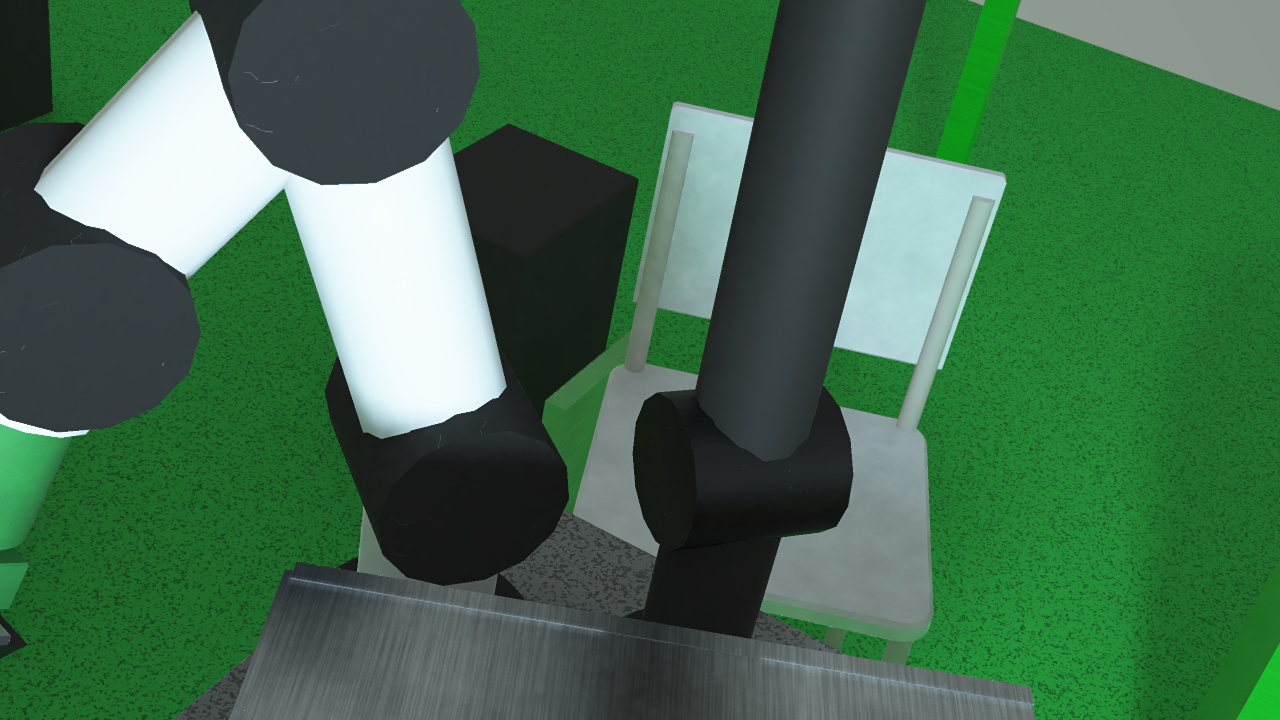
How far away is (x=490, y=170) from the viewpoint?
2.47 meters

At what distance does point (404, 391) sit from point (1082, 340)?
2732 millimetres

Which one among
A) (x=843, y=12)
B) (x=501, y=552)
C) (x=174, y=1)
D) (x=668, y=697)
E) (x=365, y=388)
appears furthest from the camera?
(x=174, y=1)

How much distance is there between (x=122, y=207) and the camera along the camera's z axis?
0.71 metres

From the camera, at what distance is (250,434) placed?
2.59 m

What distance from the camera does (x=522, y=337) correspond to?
238.8 centimetres

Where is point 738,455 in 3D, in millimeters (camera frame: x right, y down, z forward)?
(53, 51, 831)

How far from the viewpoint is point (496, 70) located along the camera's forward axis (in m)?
3.91

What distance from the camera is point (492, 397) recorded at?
0.84 meters

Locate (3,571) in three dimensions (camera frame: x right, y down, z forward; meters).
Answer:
(-0.322, 0.107, 0.787)

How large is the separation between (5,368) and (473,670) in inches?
11.39

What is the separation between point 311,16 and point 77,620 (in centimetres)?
175.6

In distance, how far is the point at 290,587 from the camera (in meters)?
0.62

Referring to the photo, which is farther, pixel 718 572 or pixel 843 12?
pixel 718 572

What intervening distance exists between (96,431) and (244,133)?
1976 mm

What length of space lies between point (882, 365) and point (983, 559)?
565 millimetres

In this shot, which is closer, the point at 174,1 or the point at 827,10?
the point at 827,10

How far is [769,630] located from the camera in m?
1.06

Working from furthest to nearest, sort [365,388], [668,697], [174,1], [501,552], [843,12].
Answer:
[174,1], [501,552], [365,388], [843,12], [668,697]

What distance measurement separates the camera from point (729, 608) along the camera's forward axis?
0.90 m

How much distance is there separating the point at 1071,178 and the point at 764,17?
106.4cm

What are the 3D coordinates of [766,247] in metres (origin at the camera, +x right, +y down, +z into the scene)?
(0.063, -0.056, 0.773)

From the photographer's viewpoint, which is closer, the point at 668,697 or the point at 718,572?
the point at 668,697
